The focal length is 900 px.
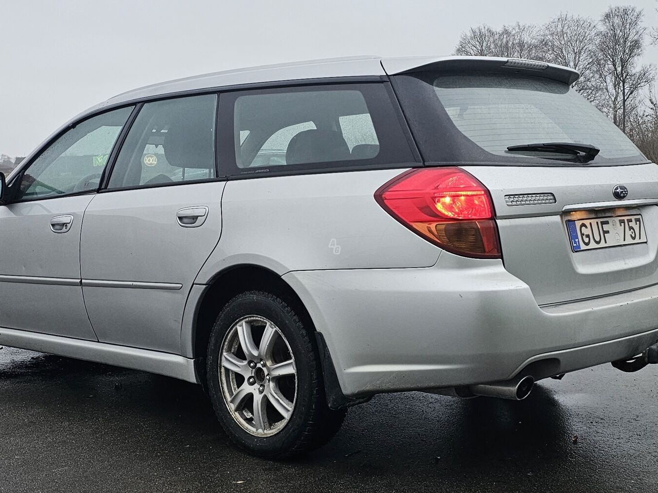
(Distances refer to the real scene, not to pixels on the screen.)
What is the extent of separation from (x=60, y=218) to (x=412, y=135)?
2124 mm

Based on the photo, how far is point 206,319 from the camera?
412cm

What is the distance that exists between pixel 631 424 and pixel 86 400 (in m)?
2.90

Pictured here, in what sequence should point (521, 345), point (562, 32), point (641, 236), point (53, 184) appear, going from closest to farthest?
point (521, 345) < point (641, 236) < point (53, 184) < point (562, 32)

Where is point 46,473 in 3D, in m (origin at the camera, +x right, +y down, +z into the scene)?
(-1.18, 0.95, 3.77)

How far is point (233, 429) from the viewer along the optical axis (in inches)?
156

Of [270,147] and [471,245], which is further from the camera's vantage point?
[270,147]

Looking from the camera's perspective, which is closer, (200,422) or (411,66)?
(411,66)

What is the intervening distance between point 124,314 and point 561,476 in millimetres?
2167

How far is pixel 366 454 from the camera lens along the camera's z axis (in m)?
3.94

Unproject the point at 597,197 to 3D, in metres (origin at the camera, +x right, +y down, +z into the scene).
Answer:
(1.09, -0.20, 3.65)

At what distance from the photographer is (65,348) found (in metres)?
4.86

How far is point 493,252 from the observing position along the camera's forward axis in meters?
3.33

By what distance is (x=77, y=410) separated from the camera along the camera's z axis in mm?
4817

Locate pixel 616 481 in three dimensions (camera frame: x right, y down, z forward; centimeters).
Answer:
(113, 93, 354)

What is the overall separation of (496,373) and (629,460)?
3.00ft

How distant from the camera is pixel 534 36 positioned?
74.3 meters

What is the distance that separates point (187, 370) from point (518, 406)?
1.75 m

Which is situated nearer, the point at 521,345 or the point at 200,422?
the point at 521,345

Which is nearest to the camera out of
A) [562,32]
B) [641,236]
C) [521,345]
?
[521,345]

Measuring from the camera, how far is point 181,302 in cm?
409

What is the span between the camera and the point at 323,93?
3961mm

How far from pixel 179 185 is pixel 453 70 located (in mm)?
1369
